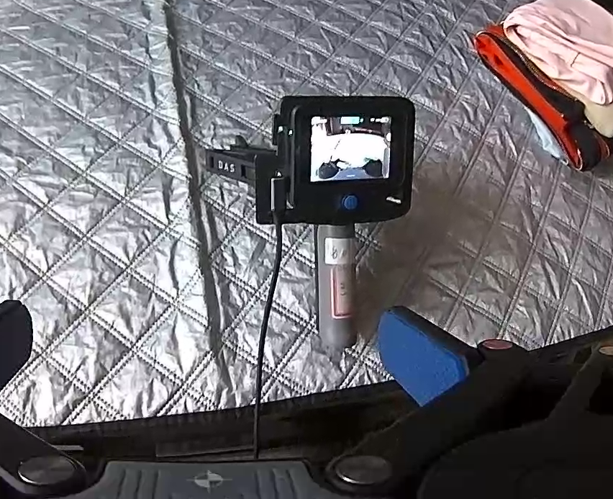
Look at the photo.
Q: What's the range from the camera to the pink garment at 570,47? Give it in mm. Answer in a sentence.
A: It's about 525 mm away.
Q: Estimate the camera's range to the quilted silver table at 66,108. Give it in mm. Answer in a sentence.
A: The quilted silver table at 66,108 sits about 515 mm away.
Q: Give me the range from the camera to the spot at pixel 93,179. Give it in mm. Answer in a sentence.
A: I'd estimate 479 mm.
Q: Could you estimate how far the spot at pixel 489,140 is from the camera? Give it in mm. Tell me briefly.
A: Close to 599 mm.
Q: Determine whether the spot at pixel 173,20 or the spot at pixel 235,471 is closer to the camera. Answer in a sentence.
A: The spot at pixel 235,471 is closest.
